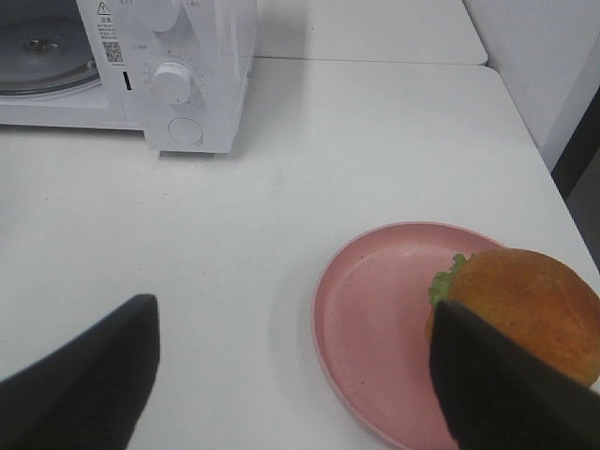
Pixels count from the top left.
remaining stroke from the gripper tips to the pink plate at (375,328) = 8 in
remaining stroke from the gripper tips to the burger at (519,305) = 5 in
the burger at (519,305) lateral displacement from the fingertips = 5 in to the right
